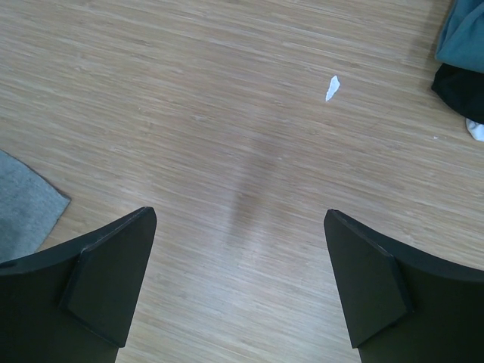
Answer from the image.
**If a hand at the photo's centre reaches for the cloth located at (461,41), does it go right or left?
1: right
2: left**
1: right

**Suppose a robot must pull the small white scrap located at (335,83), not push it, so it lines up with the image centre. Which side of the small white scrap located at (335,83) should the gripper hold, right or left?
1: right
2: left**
2: left

